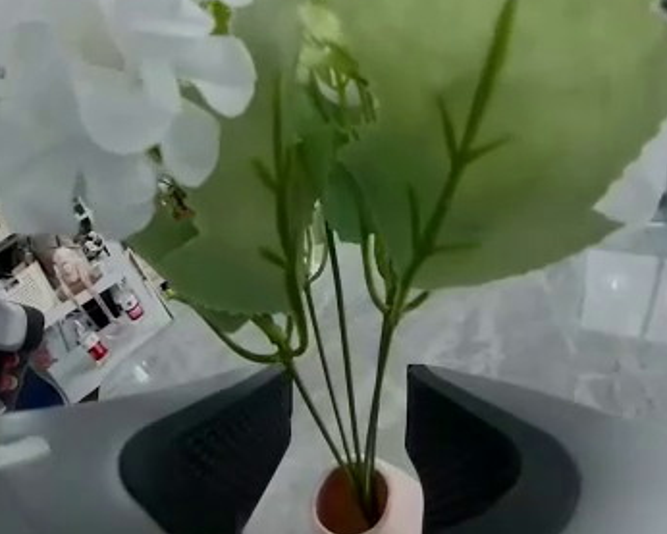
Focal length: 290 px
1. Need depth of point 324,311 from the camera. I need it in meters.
0.418 meters
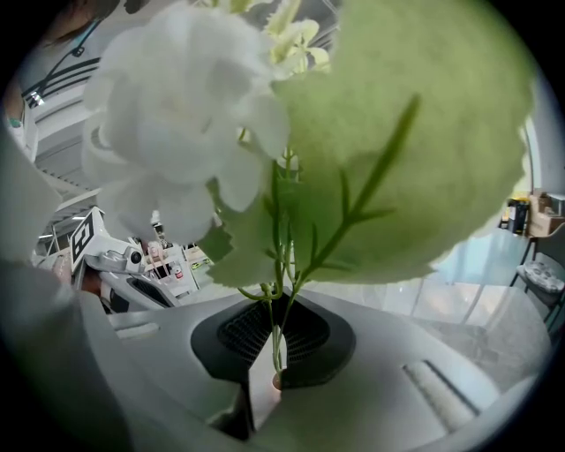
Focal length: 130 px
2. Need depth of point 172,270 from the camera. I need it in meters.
1.244 meters
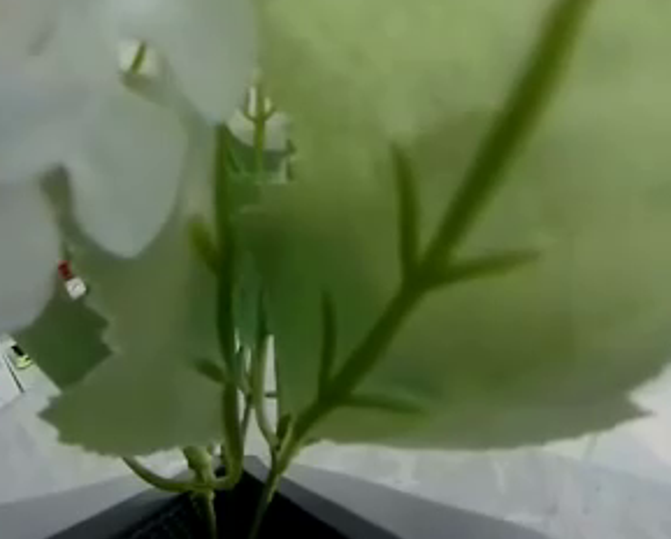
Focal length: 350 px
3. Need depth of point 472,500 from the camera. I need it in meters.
0.233 meters
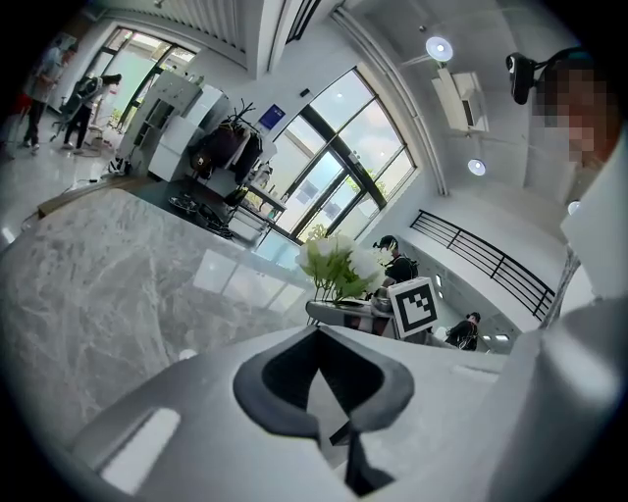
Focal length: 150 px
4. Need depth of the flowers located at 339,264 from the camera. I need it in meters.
0.200 meters
